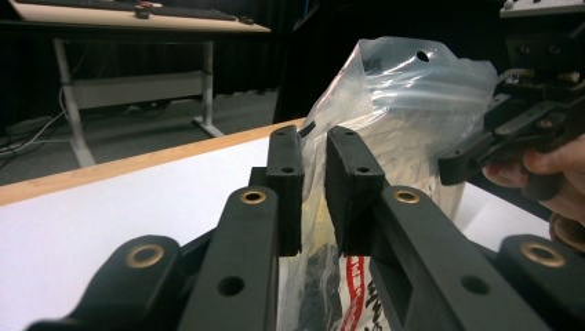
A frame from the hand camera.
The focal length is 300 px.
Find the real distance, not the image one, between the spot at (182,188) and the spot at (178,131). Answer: 169.7 cm.
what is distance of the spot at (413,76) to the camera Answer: 17.2 cm.
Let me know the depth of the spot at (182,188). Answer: 45.7 cm.
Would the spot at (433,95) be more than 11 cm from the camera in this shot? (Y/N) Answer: Y.
